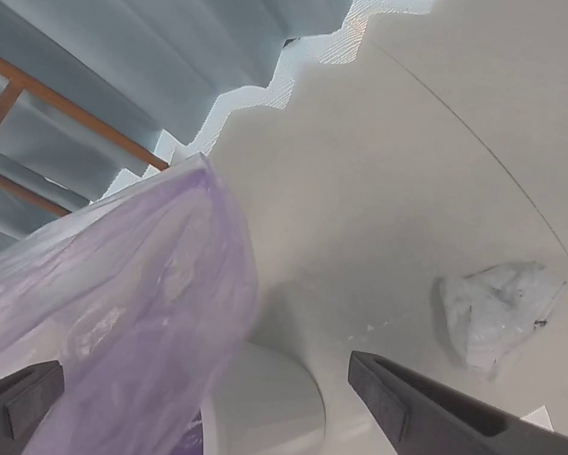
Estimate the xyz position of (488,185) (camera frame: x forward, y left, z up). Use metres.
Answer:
(0.358, -0.252, 0.048)

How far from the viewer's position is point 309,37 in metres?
0.582

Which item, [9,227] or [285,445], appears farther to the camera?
[9,227]

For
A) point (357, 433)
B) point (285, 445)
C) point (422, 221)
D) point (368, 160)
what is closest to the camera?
point (285, 445)

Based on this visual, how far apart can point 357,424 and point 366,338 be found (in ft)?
0.320

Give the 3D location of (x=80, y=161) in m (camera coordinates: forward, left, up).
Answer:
(0.692, 0.528, 0.173)

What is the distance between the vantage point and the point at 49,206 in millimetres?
696

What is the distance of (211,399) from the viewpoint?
0.521 ft

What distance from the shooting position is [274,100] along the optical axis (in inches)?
24.25

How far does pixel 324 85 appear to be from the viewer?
1.835 ft

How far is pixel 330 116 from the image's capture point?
52.4cm

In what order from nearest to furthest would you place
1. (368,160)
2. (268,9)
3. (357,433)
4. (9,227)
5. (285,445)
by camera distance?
(285,445) → (357,433) → (368,160) → (268,9) → (9,227)

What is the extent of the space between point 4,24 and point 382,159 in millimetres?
706

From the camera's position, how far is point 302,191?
0.492m

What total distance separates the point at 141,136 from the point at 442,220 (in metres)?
0.660

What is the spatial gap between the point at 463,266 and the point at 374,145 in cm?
21.2

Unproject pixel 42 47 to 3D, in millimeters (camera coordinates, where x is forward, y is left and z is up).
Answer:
(432, 455, 357)

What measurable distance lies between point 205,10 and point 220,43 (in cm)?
7.5

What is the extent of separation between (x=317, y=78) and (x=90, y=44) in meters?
0.430

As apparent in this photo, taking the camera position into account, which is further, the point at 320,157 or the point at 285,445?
the point at 320,157

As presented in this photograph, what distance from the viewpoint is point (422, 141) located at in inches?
16.64

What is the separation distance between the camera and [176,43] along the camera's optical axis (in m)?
0.538
